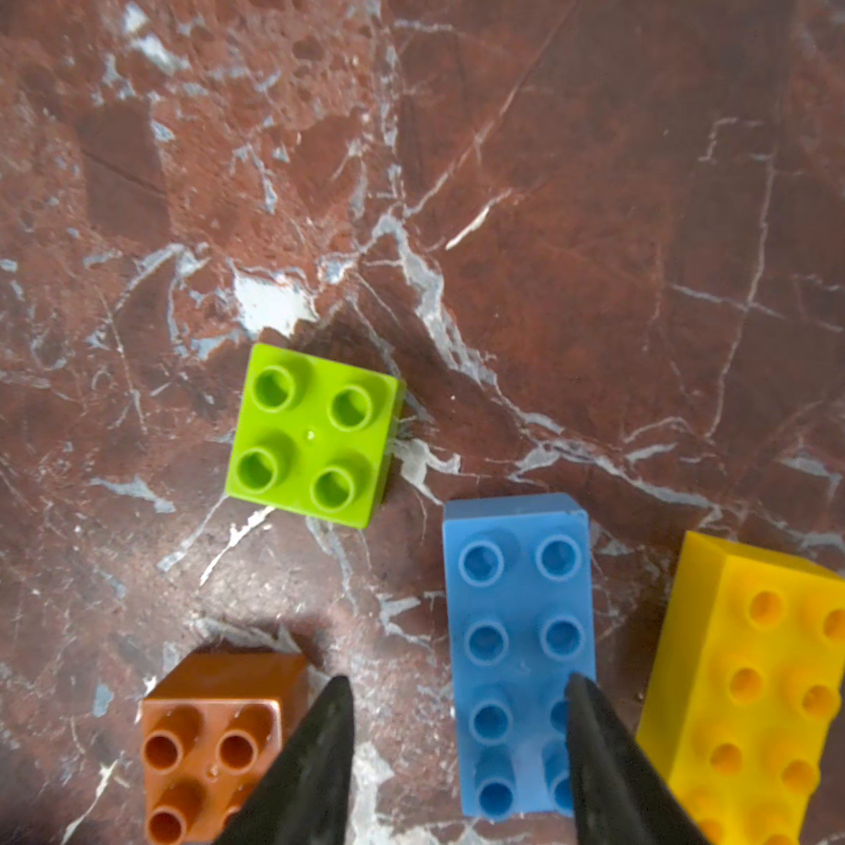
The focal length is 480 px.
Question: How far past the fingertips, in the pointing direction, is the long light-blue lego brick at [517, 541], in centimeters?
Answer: The approach-axis offset between the TCP and the long light-blue lego brick at [517, 541] is 1.9 cm.

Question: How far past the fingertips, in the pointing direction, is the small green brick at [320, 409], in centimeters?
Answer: The approach-axis offset between the TCP and the small green brick at [320, 409] is 2.9 cm.

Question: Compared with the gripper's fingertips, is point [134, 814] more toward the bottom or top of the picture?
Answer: Point [134, 814] is closer to the bottom edge than the gripper's fingertips.

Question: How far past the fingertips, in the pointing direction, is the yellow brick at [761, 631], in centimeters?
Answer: The approach-axis offset between the TCP and the yellow brick at [761, 631] is 1.2 cm.

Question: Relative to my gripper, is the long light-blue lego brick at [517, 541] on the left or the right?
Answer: The long light-blue lego brick at [517, 541] is positioned to the gripper's right.

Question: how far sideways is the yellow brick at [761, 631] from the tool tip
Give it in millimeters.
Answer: The arm's lateral step to align the jaws with the yellow brick at [761, 631] is 66 mm to the right.

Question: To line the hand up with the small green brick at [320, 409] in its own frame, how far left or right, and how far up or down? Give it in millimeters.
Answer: To line the gripper up with the small green brick at [320, 409] in its own frame, it should move 30 mm to the left and 46 mm up.

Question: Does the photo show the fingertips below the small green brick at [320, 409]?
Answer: Yes.

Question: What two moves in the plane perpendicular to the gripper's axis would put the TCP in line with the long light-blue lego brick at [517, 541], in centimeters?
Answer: To center the long light-blue lego brick at [517, 541] on the tool axis, the gripper moves 1.2 cm to the right and 2.1 cm up.

